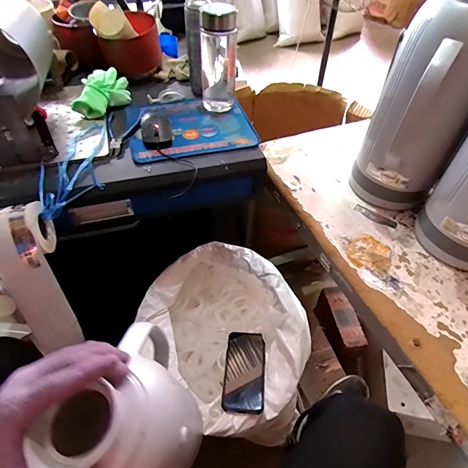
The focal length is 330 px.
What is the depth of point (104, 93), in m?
0.690
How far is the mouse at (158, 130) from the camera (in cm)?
68.0
